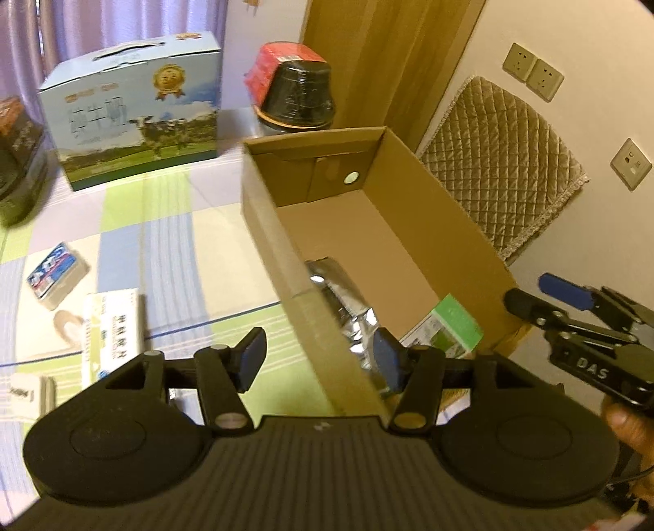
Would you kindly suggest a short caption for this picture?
A gripper's view of small packages and an open box on a table.
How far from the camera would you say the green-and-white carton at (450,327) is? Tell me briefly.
Close to 0.261 metres.
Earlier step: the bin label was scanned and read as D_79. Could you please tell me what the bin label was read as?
D_79
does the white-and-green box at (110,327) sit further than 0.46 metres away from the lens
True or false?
false
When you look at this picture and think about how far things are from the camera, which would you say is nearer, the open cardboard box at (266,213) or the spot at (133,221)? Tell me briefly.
Closer: the open cardboard box at (266,213)
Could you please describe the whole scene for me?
A black gripper is in the foreground, facing a table covered with a pastel checked cloth. An open cardboard box on the table holds a silver packet and a green-and-white box, with several small packages lying to its left. Behind them are a large printed carton, some dark containers, a quilted cloth against the wall and a purple curtain.
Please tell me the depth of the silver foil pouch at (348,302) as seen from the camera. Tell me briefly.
Somewhere near 0.310 metres.
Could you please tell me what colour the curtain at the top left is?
Light purple
